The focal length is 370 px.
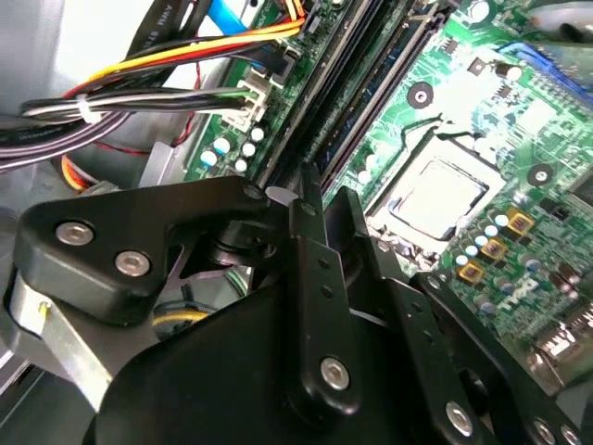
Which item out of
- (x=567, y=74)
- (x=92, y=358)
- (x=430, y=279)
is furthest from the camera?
(x=567, y=74)

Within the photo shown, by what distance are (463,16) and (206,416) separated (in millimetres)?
173

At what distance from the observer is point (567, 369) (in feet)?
0.70

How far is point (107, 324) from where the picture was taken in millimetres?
68

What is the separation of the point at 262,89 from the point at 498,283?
17.3 cm

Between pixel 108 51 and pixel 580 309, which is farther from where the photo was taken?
pixel 580 309

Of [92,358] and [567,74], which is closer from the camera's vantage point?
[92,358]

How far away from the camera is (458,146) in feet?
0.57

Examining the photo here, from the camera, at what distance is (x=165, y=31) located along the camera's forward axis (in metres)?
0.12

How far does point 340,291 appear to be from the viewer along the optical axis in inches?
3.35

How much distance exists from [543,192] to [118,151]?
22.9 centimetres

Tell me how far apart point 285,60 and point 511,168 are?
12.4 cm

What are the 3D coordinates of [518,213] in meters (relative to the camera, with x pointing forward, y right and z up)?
(0.190, 0.116, 0.003)

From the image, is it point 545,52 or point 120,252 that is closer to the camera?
point 120,252

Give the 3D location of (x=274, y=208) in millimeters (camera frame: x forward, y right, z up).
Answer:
(117, -7, 4)

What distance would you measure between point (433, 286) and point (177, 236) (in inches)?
3.16

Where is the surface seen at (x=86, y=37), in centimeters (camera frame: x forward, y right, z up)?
(18.2, -10.5, 9.2)

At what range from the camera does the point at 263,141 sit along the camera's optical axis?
174 millimetres

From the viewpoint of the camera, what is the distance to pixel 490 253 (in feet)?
0.65

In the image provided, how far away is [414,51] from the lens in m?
0.15

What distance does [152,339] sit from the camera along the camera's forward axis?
7.0 centimetres

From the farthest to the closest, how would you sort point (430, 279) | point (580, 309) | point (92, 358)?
point (580, 309)
point (430, 279)
point (92, 358)

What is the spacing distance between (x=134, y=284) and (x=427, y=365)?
2.34 inches
